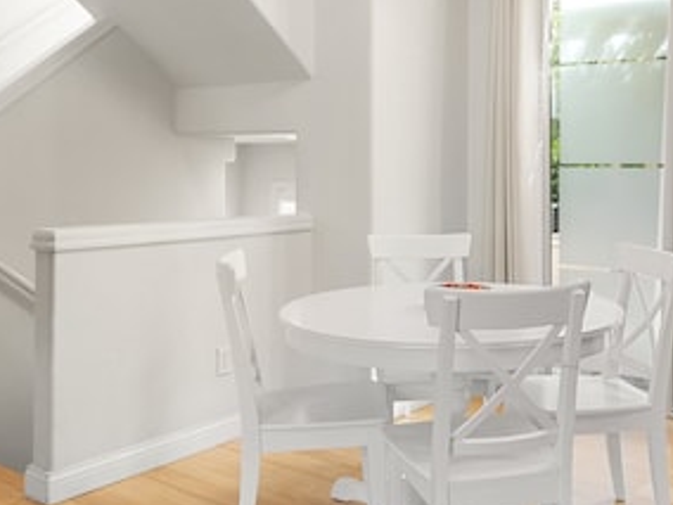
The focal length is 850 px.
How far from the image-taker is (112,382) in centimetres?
330

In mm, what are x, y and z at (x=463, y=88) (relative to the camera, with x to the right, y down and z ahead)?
(657, -844, 4272)

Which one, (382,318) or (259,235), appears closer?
(382,318)

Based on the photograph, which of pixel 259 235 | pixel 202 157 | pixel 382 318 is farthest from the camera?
pixel 202 157

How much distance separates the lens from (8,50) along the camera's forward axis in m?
4.94

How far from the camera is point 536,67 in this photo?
4.02 m

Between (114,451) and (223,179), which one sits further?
(223,179)

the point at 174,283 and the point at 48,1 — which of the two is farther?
the point at 48,1

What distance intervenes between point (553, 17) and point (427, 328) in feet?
7.90

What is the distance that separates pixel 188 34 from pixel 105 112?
62 centimetres

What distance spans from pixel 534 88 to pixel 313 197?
1199mm

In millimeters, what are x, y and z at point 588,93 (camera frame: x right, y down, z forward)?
(1227, -770, 3955)

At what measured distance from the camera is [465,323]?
1909 millimetres

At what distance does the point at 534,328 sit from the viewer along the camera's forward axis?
2.07 meters

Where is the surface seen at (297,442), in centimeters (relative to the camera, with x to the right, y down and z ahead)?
(-10, 53, 247)

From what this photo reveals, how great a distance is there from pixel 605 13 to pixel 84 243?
2538 mm

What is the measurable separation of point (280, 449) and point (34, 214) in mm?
2243

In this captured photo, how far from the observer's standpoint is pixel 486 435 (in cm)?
230

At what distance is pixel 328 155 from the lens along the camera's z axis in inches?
154

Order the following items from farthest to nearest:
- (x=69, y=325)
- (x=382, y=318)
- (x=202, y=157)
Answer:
(x=202, y=157) → (x=69, y=325) → (x=382, y=318)

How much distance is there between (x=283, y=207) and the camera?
546cm

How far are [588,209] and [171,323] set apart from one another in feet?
6.58

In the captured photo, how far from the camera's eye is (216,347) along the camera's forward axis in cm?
368
